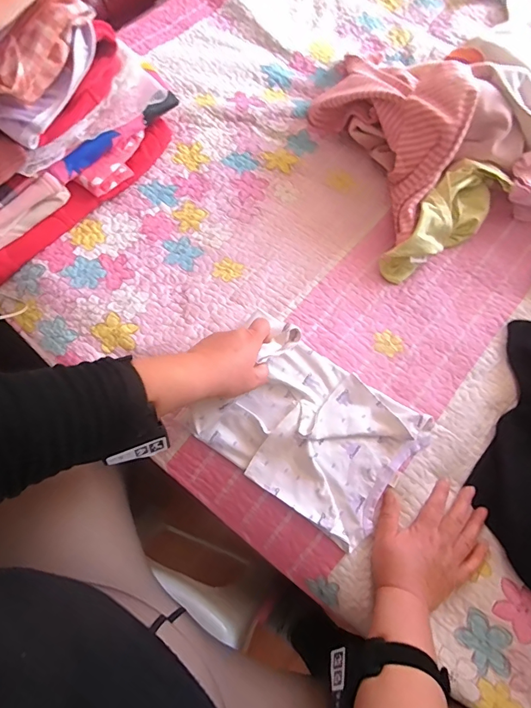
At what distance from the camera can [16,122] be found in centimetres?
47.9

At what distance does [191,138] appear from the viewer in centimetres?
68.1

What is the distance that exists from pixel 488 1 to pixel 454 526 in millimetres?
938

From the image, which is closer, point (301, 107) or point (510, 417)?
point (510, 417)

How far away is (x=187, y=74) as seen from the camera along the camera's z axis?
28.23 inches

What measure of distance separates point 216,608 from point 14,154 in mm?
636

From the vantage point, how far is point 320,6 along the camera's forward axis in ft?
2.60

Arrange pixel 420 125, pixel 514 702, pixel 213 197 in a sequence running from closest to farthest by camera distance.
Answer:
pixel 514 702 → pixel 420 125 → pixel 213 197

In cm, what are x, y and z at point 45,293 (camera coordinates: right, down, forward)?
(-30.4, -8.4, 57.5)

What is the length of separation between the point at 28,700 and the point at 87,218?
57.5 centimetres

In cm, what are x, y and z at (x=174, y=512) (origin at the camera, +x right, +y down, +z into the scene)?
(-19.7, 34.3, 89.9)

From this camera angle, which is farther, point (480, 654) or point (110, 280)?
point (110, 280)

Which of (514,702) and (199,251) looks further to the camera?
(199,251)

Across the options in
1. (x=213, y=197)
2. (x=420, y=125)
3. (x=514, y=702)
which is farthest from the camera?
(x=213, y=197)

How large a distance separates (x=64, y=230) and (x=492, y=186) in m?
0.65

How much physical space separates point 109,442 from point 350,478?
29.1 cm

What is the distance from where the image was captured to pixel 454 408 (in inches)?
21.55

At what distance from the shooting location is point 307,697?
1.540ft

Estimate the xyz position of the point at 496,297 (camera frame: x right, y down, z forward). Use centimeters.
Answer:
(33.9, -8.3, 61.0)

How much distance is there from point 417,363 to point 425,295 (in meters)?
0.11

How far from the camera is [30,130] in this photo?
0.48 meters

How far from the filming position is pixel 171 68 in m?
0.71

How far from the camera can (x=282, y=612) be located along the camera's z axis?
2.416ft
